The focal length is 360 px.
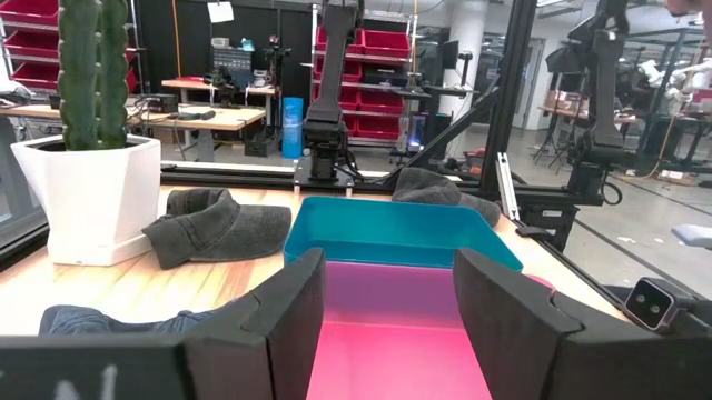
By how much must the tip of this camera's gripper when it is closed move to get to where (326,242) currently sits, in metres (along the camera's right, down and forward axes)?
(-0.049, 0.028, 0.317)

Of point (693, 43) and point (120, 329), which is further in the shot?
point (693, 43)

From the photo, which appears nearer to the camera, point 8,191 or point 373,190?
point 373,190

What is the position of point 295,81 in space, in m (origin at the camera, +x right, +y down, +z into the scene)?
(-0.731, -1.396, 4.124)

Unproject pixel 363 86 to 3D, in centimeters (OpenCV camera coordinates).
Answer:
(4.0, -113.9, 349.9)

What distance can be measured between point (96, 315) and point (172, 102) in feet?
6.944

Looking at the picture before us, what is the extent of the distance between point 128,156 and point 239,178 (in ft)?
1.178

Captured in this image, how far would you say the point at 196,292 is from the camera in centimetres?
41.2

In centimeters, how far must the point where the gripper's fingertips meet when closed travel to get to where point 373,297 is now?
28.2

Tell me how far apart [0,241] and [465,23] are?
4.198 m

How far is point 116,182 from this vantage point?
0.418 metres

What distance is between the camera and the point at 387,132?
369.5cm

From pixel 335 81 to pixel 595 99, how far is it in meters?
0.549

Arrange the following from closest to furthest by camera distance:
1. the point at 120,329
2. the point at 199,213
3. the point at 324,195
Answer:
the point at 120,329, the point at 199,213, the point at 324,195

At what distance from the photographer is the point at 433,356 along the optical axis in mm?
352

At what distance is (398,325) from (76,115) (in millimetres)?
431

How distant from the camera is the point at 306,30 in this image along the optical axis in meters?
4.000

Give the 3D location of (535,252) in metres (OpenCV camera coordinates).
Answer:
(0.289, 0.081, 0.586)

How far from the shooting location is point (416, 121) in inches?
138.07

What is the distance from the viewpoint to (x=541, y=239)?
0.635 meters

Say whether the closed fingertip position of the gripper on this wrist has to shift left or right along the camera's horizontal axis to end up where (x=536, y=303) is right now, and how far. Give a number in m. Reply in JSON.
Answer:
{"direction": "right", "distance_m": 0.024}

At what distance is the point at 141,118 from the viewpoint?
6.239 feet

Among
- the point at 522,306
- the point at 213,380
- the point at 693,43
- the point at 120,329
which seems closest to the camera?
the point at 213,380

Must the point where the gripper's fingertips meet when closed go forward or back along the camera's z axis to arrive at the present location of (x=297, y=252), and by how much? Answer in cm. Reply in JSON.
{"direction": "forward", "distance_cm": 30.0}

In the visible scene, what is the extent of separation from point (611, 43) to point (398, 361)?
763 mm

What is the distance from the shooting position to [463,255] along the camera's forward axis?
100 millimetres
